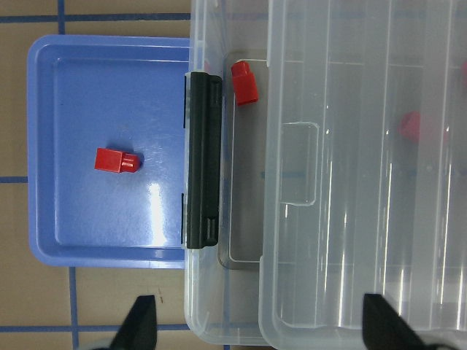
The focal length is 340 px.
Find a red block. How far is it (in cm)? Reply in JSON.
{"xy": [112, 160], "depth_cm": 48.0}
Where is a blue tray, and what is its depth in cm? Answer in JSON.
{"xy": [103, 91], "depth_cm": 50.5}
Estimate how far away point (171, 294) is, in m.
0.524
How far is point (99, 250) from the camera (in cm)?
51.2
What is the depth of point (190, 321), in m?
0.352
